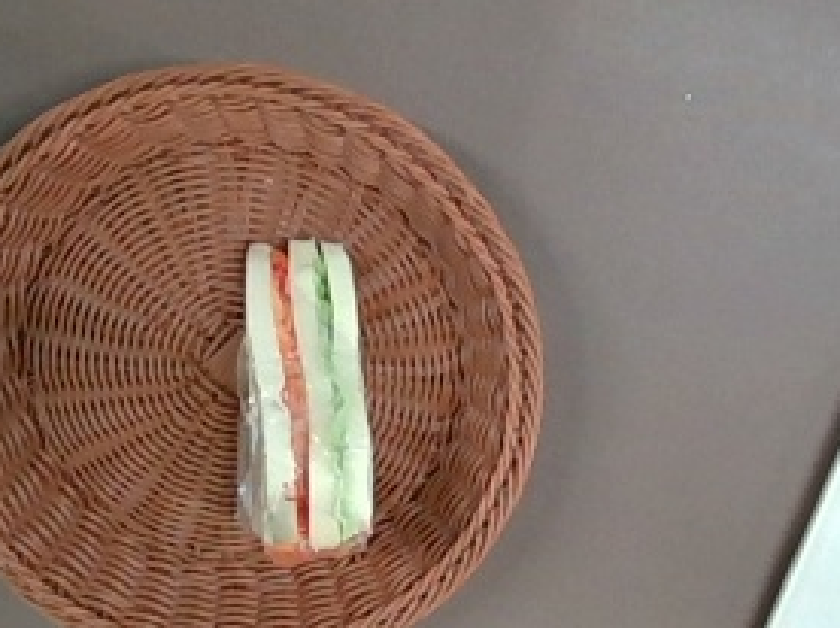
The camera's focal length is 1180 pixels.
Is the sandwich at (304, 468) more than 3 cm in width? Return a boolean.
true

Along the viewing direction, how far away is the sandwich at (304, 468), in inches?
19.6 in

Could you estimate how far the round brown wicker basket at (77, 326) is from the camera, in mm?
583 mm

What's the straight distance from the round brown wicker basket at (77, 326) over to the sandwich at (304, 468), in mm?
162 mm

